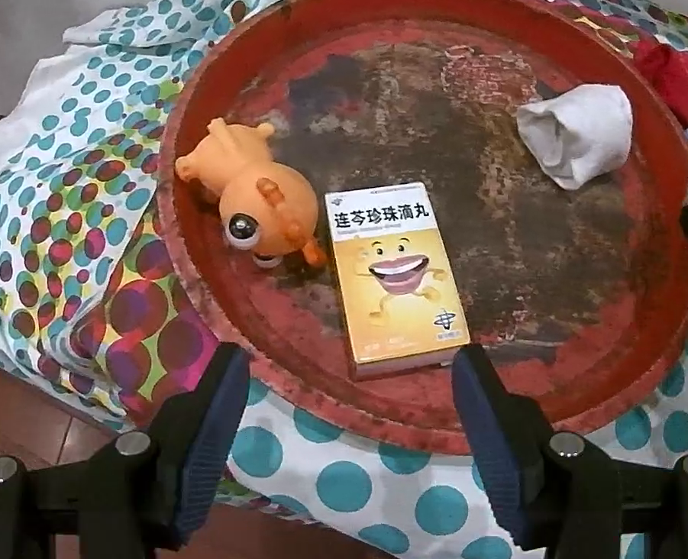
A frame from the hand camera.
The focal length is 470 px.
Input: Report the depth value at the spot at x=68, y=318.
Options: 7 inches | 5 inches | 13 inches | 9 inches
Output: 13 inches
Input: How far does the spot at x=461, y=266 lie from the point of view of this shot?
Options: 3 inches | 4 inches | 9 inches | 6 inches
Output: 9 inches
Input: Let me check the distance from the spot at x=68, y=318 to the spot at x=651, y=320.
Options: 16 inches | 7 inches | 3 inches | 2 inches
Output: 16 inches
Input: Now find how far the spot at x=505, y=457 is from the spot at x=215, y=412. Answer in inches. A rough figure will do.
Output: 2 inches
Input: Which one is deeper in the image, the spot at x=215, y=412 or the spot at x=651, y=320?
Options: the spot at x=215, y=412 | the spot at x=651, y=320
Output: the spot at x=651, y=320
